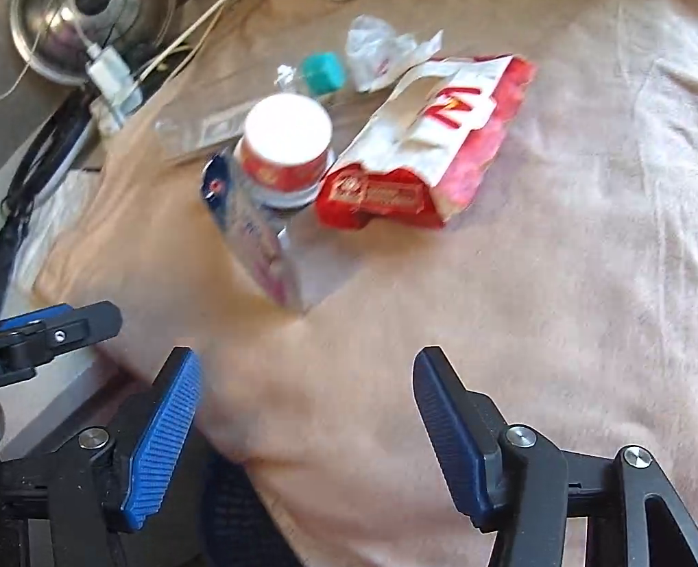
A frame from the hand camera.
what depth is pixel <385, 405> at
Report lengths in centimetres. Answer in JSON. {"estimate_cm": 18.8}
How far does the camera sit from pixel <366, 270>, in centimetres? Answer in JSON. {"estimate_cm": 23.1}
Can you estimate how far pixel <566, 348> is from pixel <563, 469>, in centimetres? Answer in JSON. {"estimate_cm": 11.4}
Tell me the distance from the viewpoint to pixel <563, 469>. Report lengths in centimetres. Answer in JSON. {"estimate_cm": 7.0}
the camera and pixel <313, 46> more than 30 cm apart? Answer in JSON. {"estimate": true}
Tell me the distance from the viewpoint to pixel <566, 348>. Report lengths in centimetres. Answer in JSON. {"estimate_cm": 17.0}
